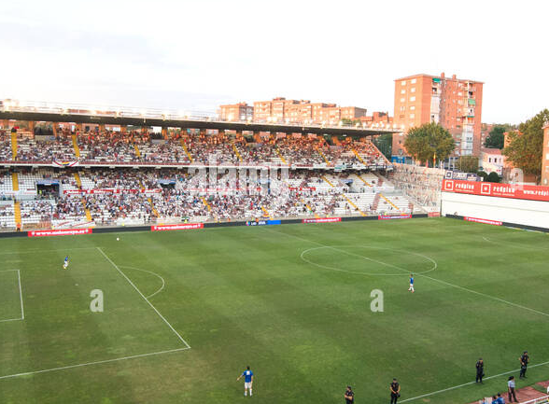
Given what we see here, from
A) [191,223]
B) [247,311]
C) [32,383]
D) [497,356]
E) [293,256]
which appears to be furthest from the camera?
[191,223]

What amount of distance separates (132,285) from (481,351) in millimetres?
17810

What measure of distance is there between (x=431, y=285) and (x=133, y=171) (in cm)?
3974

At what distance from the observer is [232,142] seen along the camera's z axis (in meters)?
71.8

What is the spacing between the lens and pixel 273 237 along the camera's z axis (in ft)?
158

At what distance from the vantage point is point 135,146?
64152 millimetres

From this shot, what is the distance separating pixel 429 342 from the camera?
22.2 m

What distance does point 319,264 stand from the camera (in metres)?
36.8

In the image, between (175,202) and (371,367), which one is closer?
(371,367)

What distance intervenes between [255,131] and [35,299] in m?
50.1

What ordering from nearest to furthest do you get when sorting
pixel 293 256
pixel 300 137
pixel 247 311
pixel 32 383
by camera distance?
1. pixel 32 383
2. pixel 247 311
3. pixel 293 256
4. pixel 300 137

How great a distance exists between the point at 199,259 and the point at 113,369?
741 inches

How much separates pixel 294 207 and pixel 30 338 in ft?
135

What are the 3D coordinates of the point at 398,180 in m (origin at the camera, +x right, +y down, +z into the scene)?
(15.37, -2.60, 73.63)

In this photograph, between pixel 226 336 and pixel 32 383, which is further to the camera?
pixel 226 336

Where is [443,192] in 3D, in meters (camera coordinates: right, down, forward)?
(18.40, -0.94, 64.77)

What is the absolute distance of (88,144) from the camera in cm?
6181

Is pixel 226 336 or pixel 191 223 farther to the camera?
pixel 191 223

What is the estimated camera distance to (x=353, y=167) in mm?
73520

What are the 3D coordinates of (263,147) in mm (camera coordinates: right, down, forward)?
(-1514, -6710, 72437)

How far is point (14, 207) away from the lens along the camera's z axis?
50.6 metres

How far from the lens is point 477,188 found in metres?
60.2

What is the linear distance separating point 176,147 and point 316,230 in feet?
73.9
